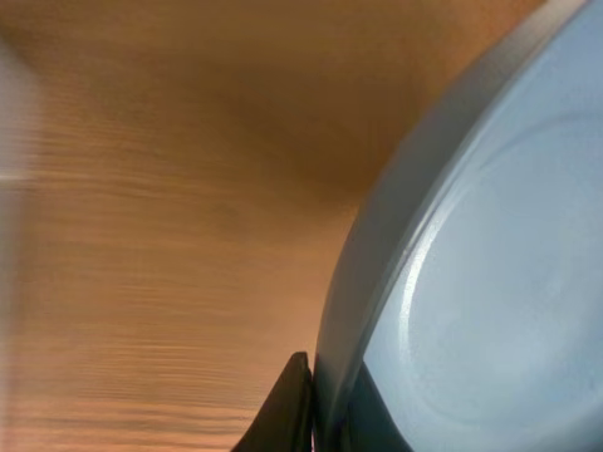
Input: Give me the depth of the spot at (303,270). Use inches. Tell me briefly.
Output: It's 11.3 inches away.
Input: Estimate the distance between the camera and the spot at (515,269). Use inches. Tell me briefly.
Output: It's 4.6 inches away.
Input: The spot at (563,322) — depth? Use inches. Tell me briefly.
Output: Its depth is about 5.1 inches.
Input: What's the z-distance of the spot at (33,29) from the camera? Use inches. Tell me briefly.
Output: 10.5 inches from the camera.
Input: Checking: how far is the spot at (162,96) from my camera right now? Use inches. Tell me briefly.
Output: 10.9 inches, roughly.
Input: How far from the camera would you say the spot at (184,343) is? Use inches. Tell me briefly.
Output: The camera is 10.9 inches from the spot at (184,343).
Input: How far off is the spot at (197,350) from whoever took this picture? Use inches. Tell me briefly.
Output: The depth is 10.9 inches.
